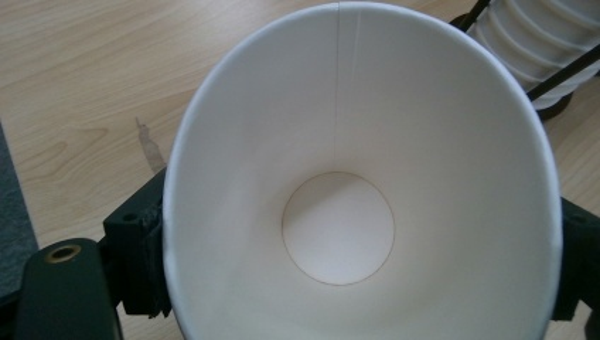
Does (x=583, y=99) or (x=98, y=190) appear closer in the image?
(x=98, y=190)

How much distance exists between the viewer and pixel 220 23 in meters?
0.24

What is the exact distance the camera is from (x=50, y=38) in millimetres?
221

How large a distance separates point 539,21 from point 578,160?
0.385 ft

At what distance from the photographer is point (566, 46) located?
0.17m

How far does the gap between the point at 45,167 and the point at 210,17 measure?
6.17 inches

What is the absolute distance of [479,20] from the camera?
20.4cm

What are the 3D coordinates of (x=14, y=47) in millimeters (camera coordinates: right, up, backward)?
(-201, 87, -216)

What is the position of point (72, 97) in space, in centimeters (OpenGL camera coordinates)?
(-15.3, 4.9, -20.5)

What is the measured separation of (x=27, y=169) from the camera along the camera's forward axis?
0.605 feet

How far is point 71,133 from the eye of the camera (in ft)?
0.64

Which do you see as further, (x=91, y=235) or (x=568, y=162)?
(x=568, y=162)

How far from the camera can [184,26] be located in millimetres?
237

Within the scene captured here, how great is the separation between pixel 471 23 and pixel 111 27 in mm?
262

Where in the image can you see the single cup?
(354,184)

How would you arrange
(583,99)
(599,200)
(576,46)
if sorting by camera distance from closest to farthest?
1. (576,46)
2. (599,200)
3. (583,99)

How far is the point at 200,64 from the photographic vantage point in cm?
22.5

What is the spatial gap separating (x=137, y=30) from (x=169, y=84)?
0.186ft
